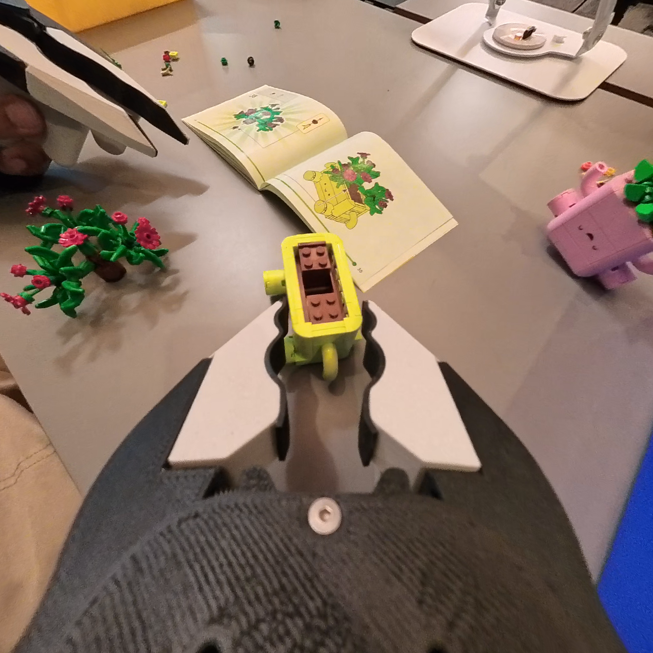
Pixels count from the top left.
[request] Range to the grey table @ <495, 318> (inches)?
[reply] 7.2 in
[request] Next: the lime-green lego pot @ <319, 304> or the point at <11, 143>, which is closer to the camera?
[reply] the lime-green lego pot @ <319, 304>
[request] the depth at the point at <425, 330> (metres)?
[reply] 0.180 m
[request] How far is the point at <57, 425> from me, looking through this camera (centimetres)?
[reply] 15.3 cm
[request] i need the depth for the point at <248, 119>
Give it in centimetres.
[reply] 25.5 cm
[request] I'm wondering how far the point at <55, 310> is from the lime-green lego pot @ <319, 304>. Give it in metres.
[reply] 0.184 m
